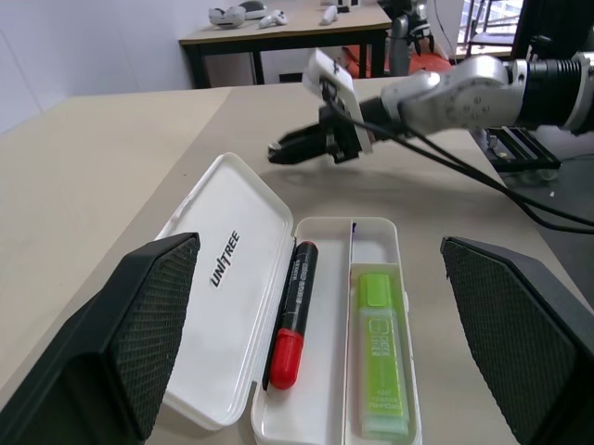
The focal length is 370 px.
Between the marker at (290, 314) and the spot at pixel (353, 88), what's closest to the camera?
Pretty sure it's the marker at (290, 314).
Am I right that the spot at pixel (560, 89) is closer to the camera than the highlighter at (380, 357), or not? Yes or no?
No
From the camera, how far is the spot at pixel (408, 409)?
19.4 cm from the camera.
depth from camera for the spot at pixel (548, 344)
Somewhere near 6.1 cm.
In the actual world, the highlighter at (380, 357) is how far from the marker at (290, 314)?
Looks like 6.2 cm.
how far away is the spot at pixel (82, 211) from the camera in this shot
The camera is 39.5 cm from the spot at pixel (82, 211).
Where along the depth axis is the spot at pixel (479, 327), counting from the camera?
It's about 8.3 cm away.
